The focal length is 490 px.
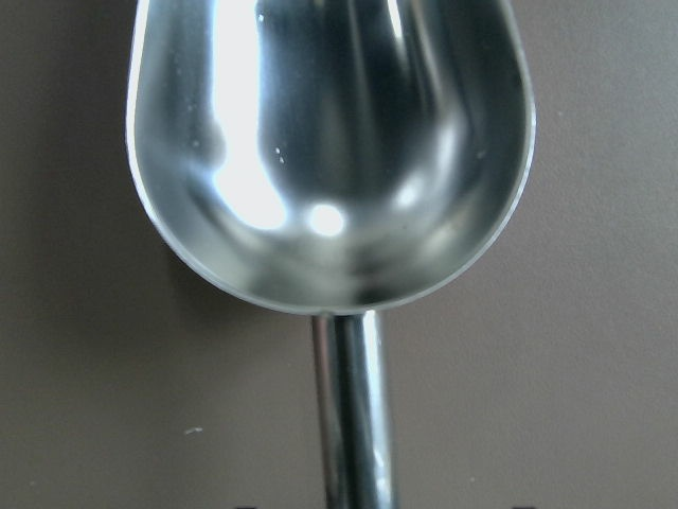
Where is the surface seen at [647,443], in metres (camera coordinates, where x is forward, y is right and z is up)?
(0.170, 0.107, -0.067)

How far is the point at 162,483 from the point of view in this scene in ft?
0.548

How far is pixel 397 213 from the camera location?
14.0cm

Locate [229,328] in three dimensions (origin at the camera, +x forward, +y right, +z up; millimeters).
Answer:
(162, -37, -25)

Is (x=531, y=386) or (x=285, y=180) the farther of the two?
(x=531, y=386)

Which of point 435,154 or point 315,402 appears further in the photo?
point 315,402

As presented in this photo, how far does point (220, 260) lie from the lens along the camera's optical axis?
124 millimetres

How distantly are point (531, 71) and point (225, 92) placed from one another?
9.6 cm

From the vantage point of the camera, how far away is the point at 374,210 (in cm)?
14.2

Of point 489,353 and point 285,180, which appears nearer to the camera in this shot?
point 285,180

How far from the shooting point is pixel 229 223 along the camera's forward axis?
13.2 centimetres

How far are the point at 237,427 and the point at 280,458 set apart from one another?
0.059 ft

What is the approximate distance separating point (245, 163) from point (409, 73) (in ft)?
0.180

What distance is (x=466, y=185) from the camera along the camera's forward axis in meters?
0.137

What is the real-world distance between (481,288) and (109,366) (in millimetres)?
126

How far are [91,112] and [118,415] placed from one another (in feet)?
0.325

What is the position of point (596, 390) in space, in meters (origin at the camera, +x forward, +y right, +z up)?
(0.168, 0.088, -0.047)

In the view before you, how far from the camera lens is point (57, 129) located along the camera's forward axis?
0.507 feet

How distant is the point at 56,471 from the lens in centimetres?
16.6

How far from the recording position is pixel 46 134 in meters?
0.155

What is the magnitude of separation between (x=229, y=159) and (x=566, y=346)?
0.126 meters
